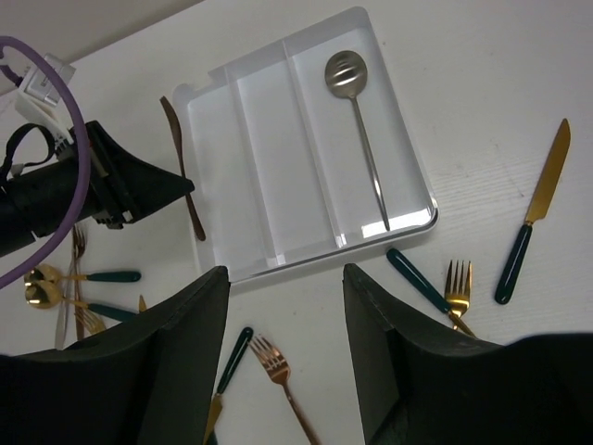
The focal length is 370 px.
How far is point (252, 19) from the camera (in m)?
0.490
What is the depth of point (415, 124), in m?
0.405
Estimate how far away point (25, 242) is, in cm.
30.4
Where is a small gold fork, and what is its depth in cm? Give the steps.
Position in the image: (458, 292)
Edges: (446, 287), (470, 289)
Size in the image = sqrt((470 - 446)^2 + (289 - 287)^2) = 24 px
True size ≈ 2.3 cm
Distance = focal length * true size / size in the image = 370 * 2.3 / 24 = 35.5 cm
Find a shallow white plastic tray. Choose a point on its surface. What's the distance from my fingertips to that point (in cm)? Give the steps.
Where the fingertips would meet: at (285, 272), depth ≈ 14.9 cm
Shallow white plastic tray: at (284, 198), depth ≈ 43.5 cm
Forward = object depth - fingertip depth = 43.5 - 14.9 = 28.6 cm
Right of the fingertips ≈ -1.1 cm
Down from the fingertips ≈ -5.0 cm
Straight-line distance = sqrt(forward^2 + right^2 + down^2) = sqrt(28.6^2 + (-1.1)^2 + (-5.0)^2) = 29.1 cm
